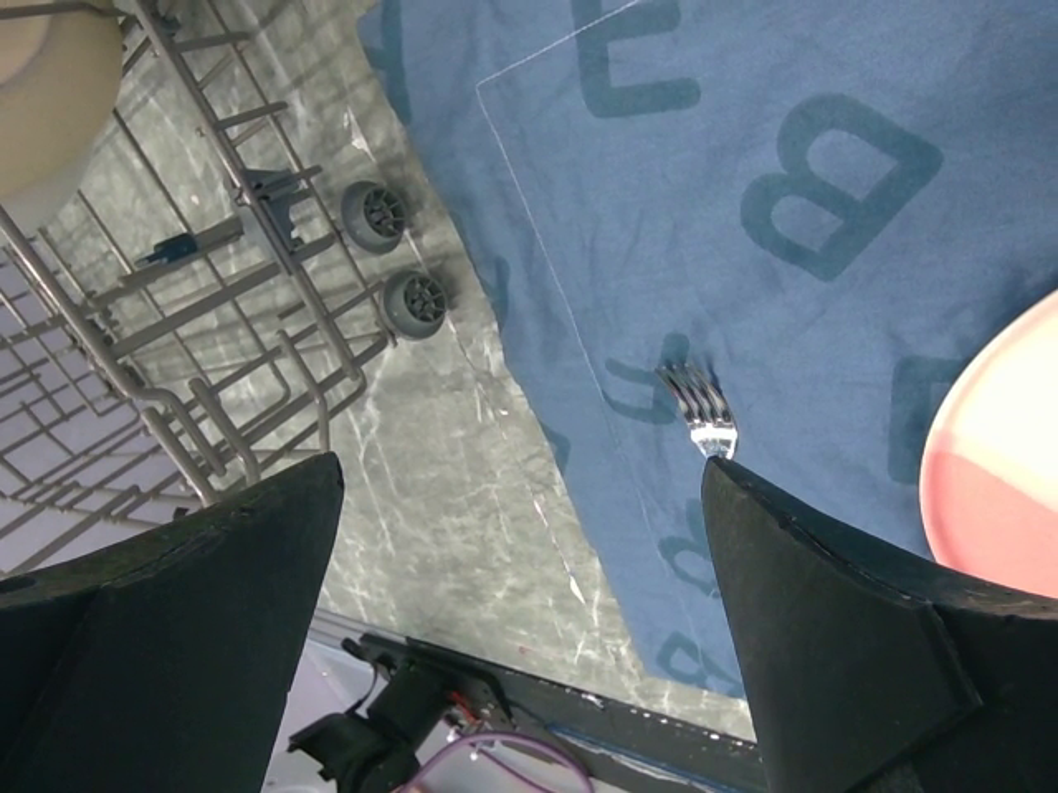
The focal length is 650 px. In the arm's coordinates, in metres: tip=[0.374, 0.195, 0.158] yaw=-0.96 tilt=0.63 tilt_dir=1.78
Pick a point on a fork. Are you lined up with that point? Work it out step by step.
Fork: at (700, 400)
Where the gripper would land if lowered straight down: (736, 259)
Offset right in the image ≈ -0.005 m
Offset up in the image ≈ -0.068 m
Image right, in the arm's axes = (cos(yaw), sin(yaw)) = (cos(-0.96), sin(-0.96)) = (0.574, -0.819)
Image up, in the arm's axes = (-sin(yaw), cos(yaw)) = (0.819, 0.574)
Move = offset right * image right + offset up * image up = -0.005 * (0.574, -0.819) + (-0.068) * (0.819, 0.574) = (-0.059, -0.035) m
Goal = tip + move = (0.374, 0.195) + (-0.059, -0.035) = (0.315, 0.160) m
Length of the move = sqrt((-0.059)^2 + (-0.035)^2) = 0.069 m
Lined up (within 0.02 m)? 0.069 >= 0.02, so no
